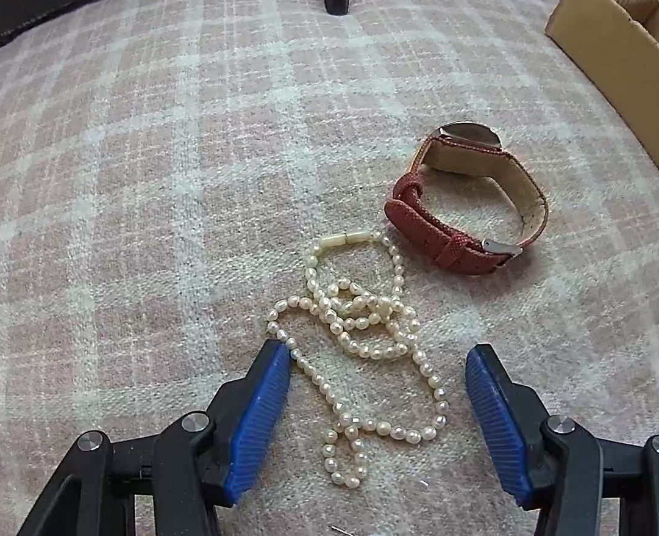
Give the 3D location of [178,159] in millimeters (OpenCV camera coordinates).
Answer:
(-63, -44, 143)

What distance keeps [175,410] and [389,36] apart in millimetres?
210

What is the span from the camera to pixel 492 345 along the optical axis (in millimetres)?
121

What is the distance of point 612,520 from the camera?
0.095 meters

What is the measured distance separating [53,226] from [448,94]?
19.5cm

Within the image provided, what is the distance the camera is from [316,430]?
110mm

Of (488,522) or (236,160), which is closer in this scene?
(488,522)

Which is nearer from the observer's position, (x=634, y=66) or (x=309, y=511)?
(x=309, y=511)

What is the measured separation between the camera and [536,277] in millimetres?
132

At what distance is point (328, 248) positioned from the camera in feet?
0.435

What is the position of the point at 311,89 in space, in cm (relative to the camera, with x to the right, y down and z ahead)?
(-1.0, -8.3, 16.1)

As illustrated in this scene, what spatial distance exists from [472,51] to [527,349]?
171 millimetres

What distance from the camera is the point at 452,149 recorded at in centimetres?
13.5

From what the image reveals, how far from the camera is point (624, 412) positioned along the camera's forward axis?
11.3 centimetres

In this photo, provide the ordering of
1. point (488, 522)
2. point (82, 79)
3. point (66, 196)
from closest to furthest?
point (488, 522)
point (66, 196)
point (82, 79)

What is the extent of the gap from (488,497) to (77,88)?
0.886ft

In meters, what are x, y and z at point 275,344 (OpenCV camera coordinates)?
(-0.017, 0.023, 0.114)

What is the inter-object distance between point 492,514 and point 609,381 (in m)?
0.073

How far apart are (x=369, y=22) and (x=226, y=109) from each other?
0.349 feet

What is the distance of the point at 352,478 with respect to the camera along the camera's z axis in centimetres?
10.4

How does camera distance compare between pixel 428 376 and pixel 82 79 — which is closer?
pixel 428 376

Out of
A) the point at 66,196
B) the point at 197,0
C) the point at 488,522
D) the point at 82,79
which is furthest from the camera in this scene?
the point at 197,0

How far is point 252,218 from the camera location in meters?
0.136
